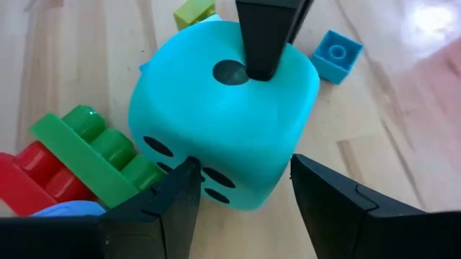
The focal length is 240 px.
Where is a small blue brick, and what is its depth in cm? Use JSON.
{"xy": [338, 50], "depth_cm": 19.2}
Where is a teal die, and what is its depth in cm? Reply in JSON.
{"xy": [212, 115], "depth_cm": 9.5}
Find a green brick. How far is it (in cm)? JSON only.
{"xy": [192, 17], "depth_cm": 19.2}
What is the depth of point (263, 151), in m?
0.093
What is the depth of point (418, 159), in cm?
18.6
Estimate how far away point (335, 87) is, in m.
0.210
